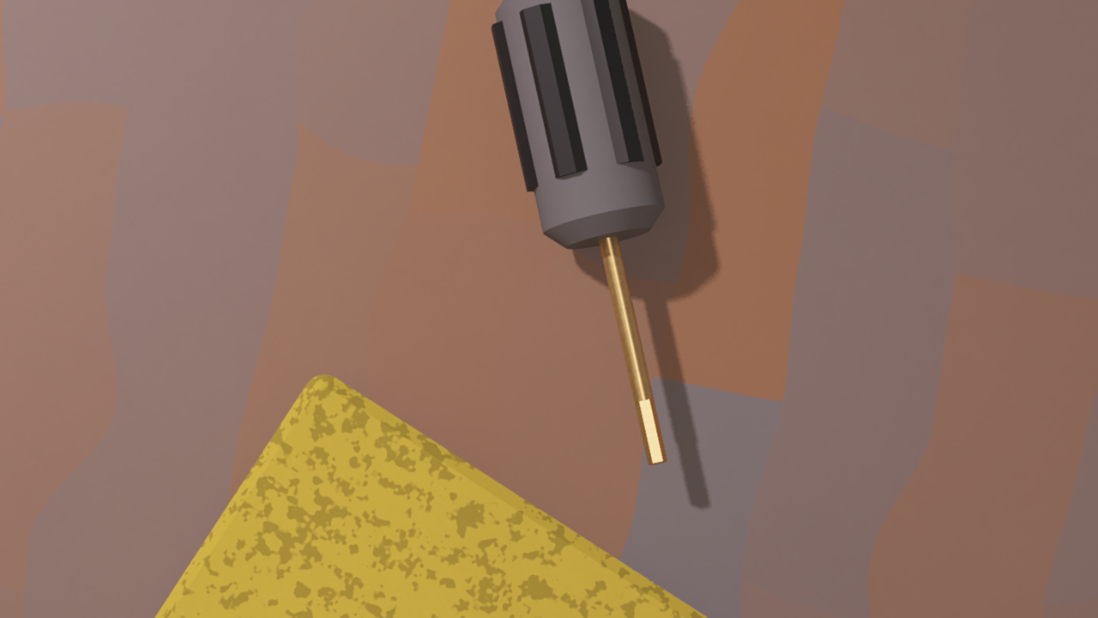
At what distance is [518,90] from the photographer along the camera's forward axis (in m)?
0.52

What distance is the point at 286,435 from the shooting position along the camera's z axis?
50.2 cm

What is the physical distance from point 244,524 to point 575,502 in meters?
0.06

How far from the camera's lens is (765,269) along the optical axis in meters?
0.53

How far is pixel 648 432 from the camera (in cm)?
52.0

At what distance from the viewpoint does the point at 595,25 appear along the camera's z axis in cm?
51.8

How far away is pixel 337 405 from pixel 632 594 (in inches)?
2.07

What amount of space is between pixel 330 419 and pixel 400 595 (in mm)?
28

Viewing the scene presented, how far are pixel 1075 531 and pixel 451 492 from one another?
0.10m

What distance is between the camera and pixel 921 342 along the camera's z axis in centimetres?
53.3

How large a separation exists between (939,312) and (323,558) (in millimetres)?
108

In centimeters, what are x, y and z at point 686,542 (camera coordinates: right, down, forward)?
(2.2, 3.7, 53.0)

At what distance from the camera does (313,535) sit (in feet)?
1.64

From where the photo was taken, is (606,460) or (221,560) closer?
(221,560)

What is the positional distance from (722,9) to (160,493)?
11.9cm

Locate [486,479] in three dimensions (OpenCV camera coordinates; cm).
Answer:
(-0.9, 2.6, 50.2)

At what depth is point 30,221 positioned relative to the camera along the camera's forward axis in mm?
537

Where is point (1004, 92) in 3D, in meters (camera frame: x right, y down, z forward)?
(0.073, -0.035, 0.536)

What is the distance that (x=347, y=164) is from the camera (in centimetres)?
53.7
